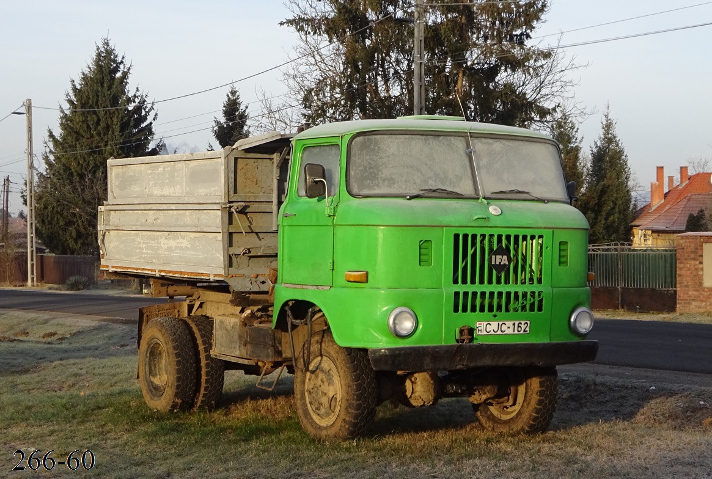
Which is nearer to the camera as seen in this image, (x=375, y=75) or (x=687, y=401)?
(x=687, y=401)

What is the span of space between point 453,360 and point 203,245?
334cm

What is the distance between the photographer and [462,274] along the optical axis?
23.1 ft

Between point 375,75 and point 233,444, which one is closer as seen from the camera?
point 233,444

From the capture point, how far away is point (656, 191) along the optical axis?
251 ft

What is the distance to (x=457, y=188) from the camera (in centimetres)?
747

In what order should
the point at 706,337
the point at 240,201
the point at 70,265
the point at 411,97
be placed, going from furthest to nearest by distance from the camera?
the point at 70,265
the point at 411,97
the point at 706,337
the point at 240,201

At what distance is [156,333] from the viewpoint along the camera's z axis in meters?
9.90

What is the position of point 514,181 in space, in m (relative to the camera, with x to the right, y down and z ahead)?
(1.34, -0.49, 7.73)

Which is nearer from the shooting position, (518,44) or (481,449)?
(481,449)

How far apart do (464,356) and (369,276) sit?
95cm

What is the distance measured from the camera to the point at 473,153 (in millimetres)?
7684

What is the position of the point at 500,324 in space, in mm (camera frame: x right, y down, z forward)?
(1126, 661, 7109)

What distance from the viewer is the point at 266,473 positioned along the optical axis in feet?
21.8

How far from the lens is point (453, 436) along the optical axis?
784 cm

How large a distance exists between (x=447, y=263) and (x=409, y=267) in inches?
11.7

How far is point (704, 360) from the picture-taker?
1372 cm

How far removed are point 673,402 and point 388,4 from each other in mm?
27795

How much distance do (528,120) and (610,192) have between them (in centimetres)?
644

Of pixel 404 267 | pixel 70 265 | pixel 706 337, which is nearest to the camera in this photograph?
pixel 404 267

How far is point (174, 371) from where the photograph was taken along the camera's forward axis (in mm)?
9398

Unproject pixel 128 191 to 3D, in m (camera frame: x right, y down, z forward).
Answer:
(-2.67, -0.56, 10.70)

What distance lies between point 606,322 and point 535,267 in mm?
14577
